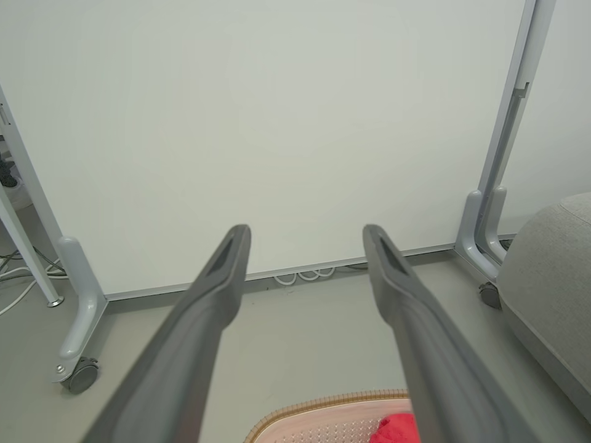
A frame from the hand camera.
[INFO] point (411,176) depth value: 69.1 centimetres
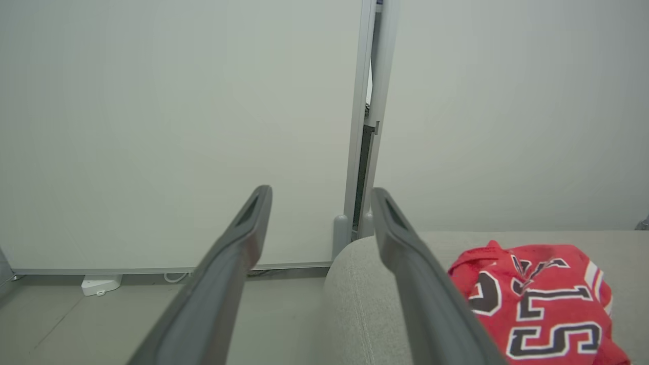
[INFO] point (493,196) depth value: 73.9 centimetres
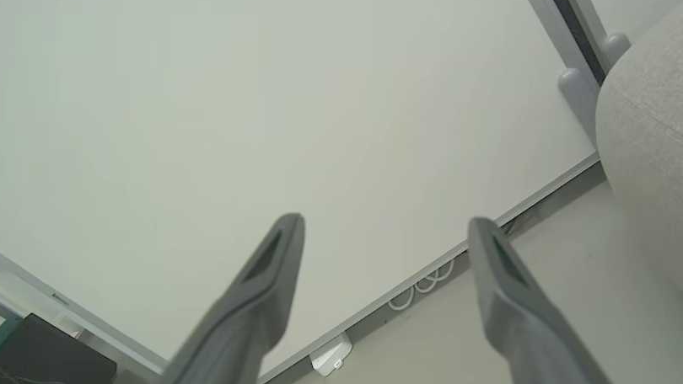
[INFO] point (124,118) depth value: 66.2 centimetres
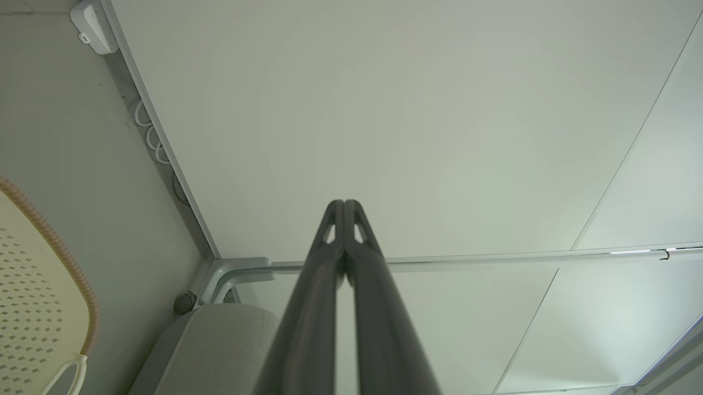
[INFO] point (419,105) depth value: 60.6 centimetres
